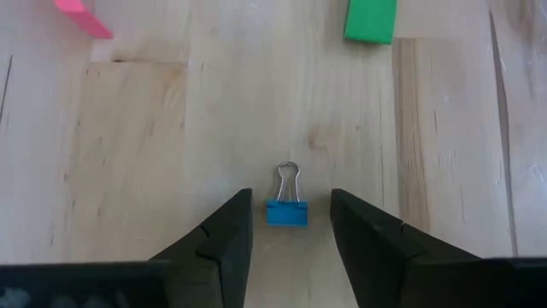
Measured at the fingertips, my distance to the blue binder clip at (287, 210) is 7 millimeters.
